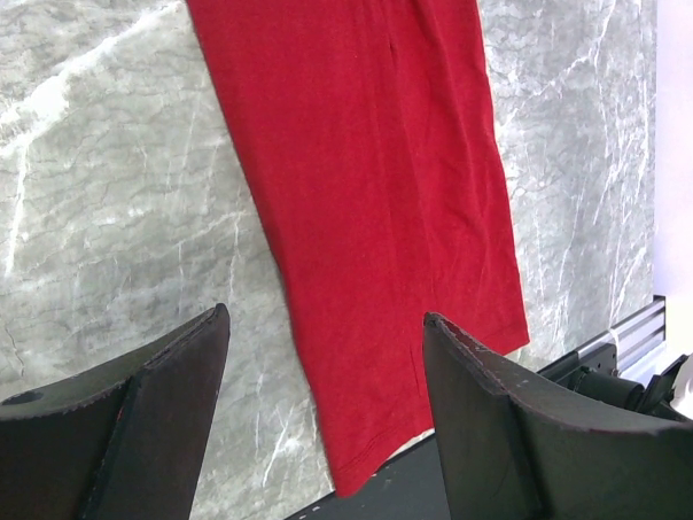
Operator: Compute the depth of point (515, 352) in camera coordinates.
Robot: It's about 44 cm away.
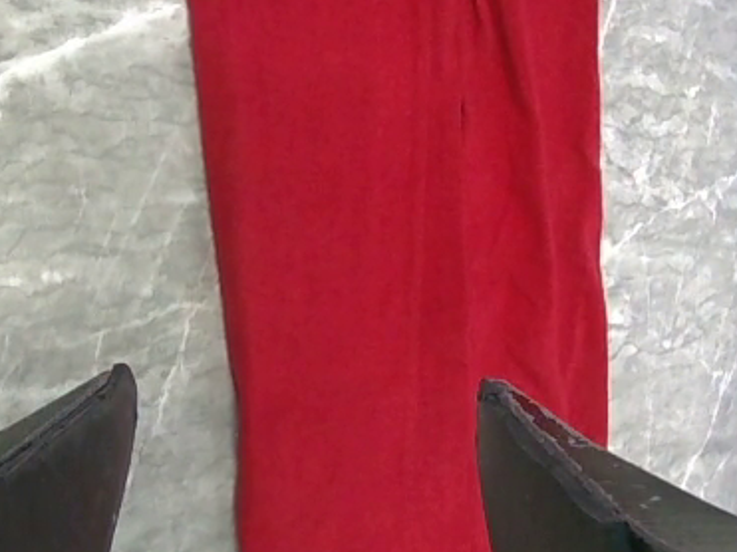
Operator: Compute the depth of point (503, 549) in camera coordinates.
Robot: It's about 12 cm away.
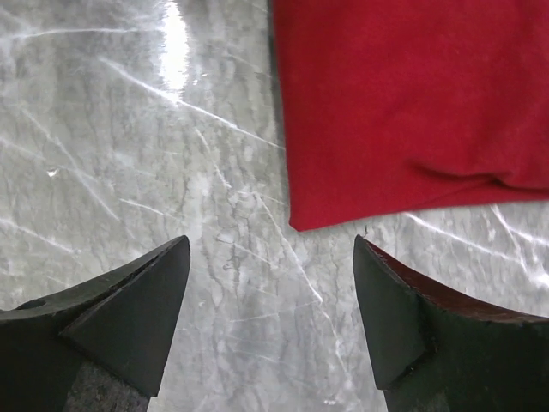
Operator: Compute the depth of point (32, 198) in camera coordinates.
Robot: It's about 23 cm away.
